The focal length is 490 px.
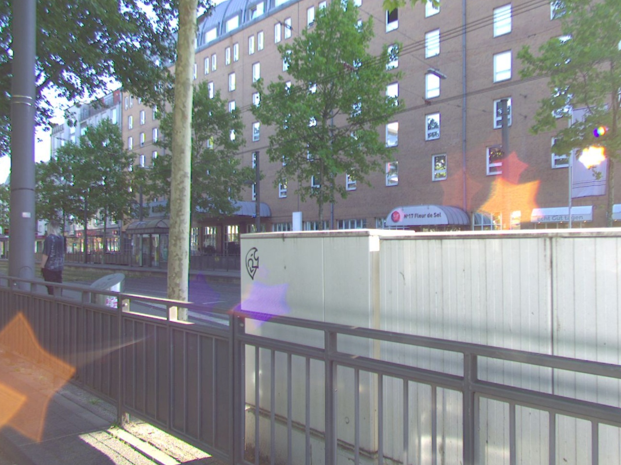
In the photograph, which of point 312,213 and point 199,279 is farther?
point 312,213

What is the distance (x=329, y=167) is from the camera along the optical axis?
22524 millimetres

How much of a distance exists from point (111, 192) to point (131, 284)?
1969 centimetres

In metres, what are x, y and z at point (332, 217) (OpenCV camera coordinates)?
(1.79, -1.15, 38.72)

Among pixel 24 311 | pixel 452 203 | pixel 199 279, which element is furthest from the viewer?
pixel 452 203

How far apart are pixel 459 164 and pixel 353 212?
930 centimetres

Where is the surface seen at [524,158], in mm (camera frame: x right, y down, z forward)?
(12495, -4199, 28011)

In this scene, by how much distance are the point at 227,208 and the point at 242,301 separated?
56.0 feet

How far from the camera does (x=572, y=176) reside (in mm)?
21977

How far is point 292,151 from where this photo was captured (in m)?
20.5

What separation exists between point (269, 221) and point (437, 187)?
17356mm

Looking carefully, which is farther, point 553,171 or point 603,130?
point 553,171

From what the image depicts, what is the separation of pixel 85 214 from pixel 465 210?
106 ft

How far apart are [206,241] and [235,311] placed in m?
41.0

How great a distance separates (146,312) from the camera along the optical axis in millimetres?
10580

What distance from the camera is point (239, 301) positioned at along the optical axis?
47.6 feet

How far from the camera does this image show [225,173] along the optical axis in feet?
96.9

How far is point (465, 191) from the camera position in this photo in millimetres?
30587

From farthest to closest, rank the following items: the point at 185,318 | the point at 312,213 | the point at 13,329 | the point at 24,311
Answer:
1. the point at 312,213
2. the point at 185,318
3. the point at 13,329
4. the point at 24,311

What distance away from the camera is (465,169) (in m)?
30.7

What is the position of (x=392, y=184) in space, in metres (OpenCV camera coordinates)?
(5.89, -3.34, 34.88)

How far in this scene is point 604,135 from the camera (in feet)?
45.1
